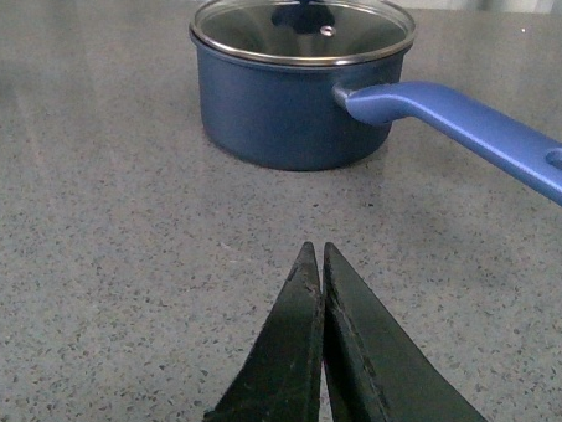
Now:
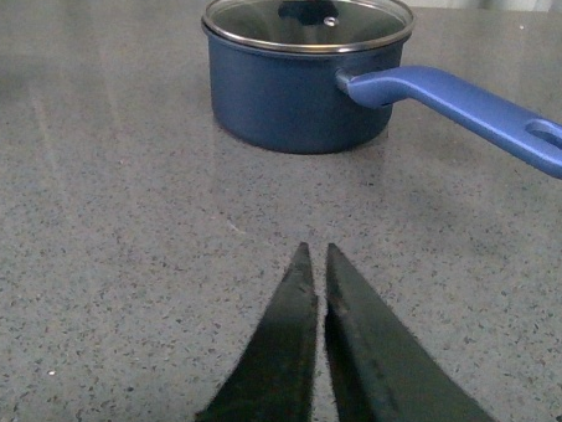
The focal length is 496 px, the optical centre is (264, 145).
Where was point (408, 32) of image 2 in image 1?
[410, 43]
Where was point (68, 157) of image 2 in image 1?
[47, 174]
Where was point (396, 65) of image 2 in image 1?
[397, 78]
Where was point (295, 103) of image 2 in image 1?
[290, 118]
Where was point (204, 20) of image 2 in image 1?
[192, 29]
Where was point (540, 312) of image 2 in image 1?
[556, 353]
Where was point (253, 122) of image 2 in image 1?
[245, 137]
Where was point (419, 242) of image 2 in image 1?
[424, 272]
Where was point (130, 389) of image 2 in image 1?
out of view
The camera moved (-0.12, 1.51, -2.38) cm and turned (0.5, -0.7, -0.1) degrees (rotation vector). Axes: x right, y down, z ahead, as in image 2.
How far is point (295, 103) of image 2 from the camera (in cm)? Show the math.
In image 1: (290, 118)
Lens distortion: small
With the camera's turn undone = (290, 118) rotated by (-0.5, 0.7, 0.1) degrees = (296, 122)
Shift in y = 122 - 103 = 19 px
Pixels from centre = 122 - 145 = -23 px
Depth = (focal length · move down - pixels from centre · move ahead) / shift = (496 · 1.51 - (-23) · (-2.38)) / 19 = (748.96 - 54.74) / 19 = 694.22 / 19 = 36.5 cm
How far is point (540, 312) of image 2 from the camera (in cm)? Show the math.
In image 1: (556, 353)
Lens distortion: small
With the camera's turn undone = (556, 353) rotated by (-0.5, 0.7, 0.1) degrees = (565, 360)
Shift in y = 360 - 312 = 48 px
Pixels from centre = 360 - 145 = 215 px
Depth = (focal length · move down - pixels from centre · move ahead) / shift = (496 · 1.51 - 215 · (-2.38)) / 48 = (748.96 - (-511.7)) / 48 = 1260.66 / 48 = 26.3 cm
